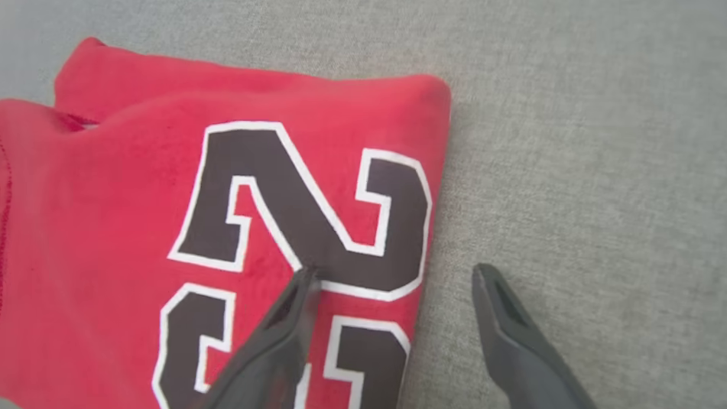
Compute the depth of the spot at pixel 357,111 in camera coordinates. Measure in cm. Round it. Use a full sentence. The distance from the camera to the spot at pixel 357,111 is 11 cm.
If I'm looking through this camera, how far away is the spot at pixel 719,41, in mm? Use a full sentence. From where the picture was taken, the spot at pixel 719,41 is about 102 mm away.
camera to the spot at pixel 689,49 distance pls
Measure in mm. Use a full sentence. From where the picture was taken, the spot at pixel 689,49 is about 104 mm away.
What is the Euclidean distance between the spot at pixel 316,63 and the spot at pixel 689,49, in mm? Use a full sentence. The spot at pixel 316,63 and the spot at pixel 689,49 sit about 130 mm from each other.
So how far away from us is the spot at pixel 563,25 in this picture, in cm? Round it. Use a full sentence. The z-distance from the camera to the spot at pixel 563,25 is 12 cm.
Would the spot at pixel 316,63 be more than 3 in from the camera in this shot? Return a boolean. true
